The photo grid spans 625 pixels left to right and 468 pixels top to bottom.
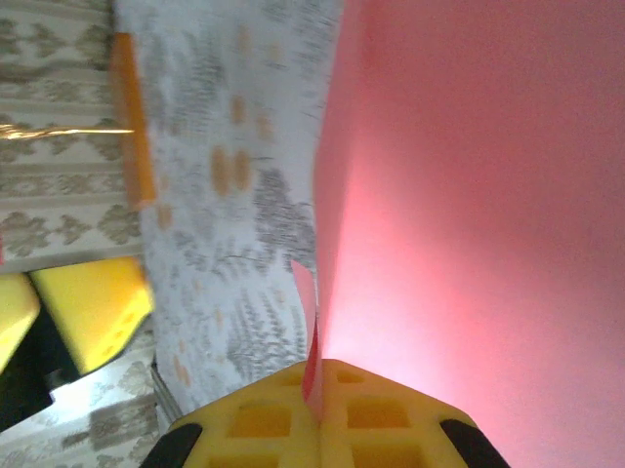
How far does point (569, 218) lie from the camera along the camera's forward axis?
0.324ft

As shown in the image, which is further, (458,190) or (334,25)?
(334,25)

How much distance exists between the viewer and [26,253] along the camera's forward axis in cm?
57.6

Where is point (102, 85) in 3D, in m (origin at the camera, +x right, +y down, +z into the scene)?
(-0.342, -0.238, 0.605)

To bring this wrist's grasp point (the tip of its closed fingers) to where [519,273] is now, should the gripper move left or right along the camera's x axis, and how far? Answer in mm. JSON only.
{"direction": "right", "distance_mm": 59}

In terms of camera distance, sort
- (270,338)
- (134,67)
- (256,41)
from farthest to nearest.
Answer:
(134,67) → (270,338) → (256,41)

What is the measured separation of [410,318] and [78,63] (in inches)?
26.20

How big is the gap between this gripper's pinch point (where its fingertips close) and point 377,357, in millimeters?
82

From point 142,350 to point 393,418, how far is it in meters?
0.716

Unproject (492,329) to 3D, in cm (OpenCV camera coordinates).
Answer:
(5.7, 3.1, 12.1)

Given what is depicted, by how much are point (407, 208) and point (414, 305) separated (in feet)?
0.123

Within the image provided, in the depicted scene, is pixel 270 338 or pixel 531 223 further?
pixel 270 338

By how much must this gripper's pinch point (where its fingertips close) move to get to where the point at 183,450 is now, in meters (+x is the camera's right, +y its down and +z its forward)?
(-0.021, -0.003, -0.037)

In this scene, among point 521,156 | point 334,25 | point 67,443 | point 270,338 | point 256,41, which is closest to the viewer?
point 521,156

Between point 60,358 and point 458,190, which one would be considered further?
point 60,358

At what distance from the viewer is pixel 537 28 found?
99 mm

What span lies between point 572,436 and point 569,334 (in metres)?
0.029

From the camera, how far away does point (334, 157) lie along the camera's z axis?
0.575 feet

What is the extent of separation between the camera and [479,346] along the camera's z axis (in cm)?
12.6

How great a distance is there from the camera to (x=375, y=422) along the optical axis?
0.071 metres

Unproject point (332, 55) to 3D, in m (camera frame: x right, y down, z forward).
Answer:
(0.008, -0.079, 0.168)

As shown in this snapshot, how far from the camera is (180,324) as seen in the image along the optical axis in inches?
18.37

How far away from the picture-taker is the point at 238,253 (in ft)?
0.932

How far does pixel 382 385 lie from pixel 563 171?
0.073m

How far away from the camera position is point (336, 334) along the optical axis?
19.2 cm

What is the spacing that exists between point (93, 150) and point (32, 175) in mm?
92

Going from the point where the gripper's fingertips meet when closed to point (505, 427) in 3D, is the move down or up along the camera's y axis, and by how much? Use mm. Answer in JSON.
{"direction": "down", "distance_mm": 27}
